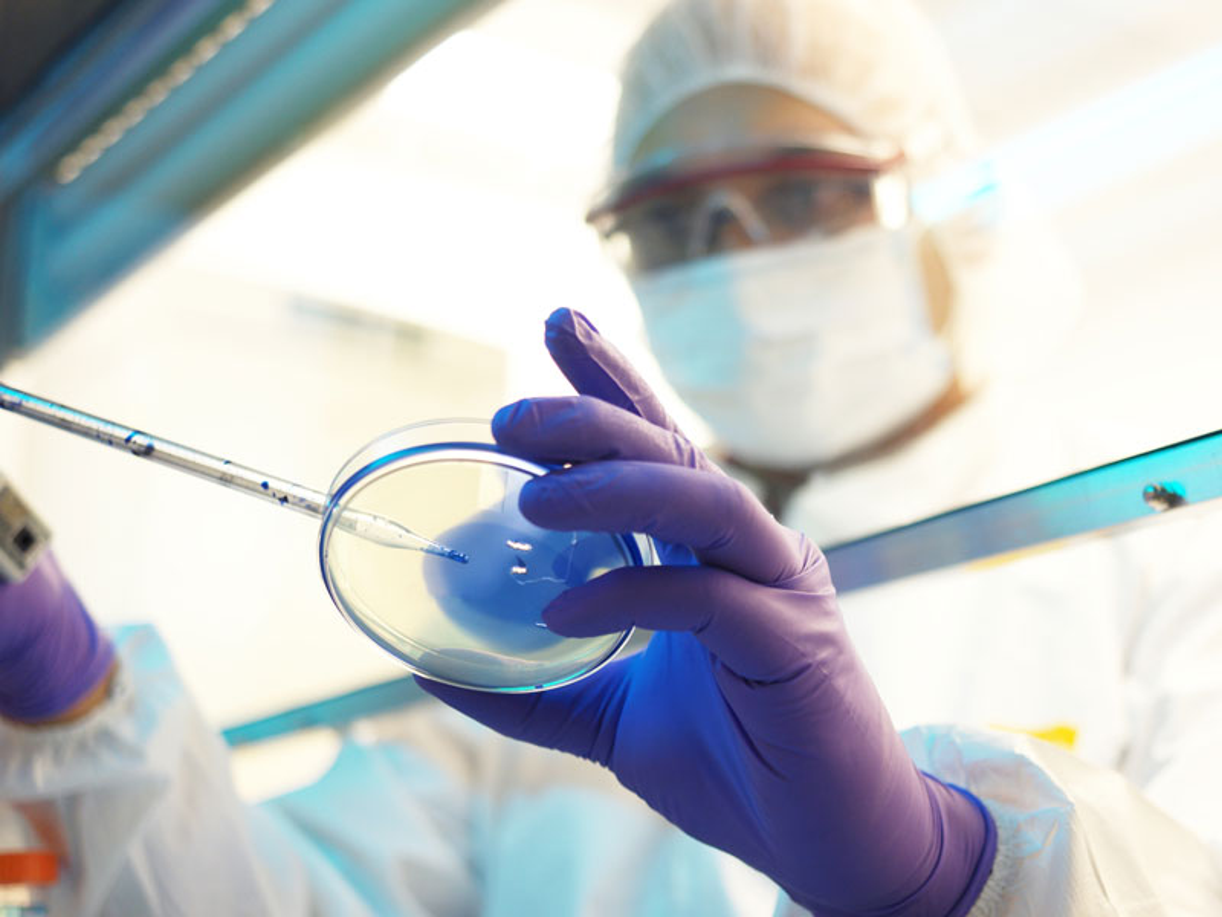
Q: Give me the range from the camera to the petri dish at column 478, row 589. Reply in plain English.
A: The distance between the lens and the petri dish at column 478, row 589 is 42.2 cm.
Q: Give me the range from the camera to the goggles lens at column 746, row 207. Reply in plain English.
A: The distance between the lens and the goggles lens at column 746, row 207 is 71.4 cm.
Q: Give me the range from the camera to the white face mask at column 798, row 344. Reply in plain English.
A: The distance between the lens and the white face mask at column 798, row 344 is 72.0 cm.
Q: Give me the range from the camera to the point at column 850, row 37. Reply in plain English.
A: The distance between the lens and the point at column 850, row 37 is 73.8 cm.
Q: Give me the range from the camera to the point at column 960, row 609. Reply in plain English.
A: The distance between the lens and the point at column 960, row 609 is 66.0 cm.
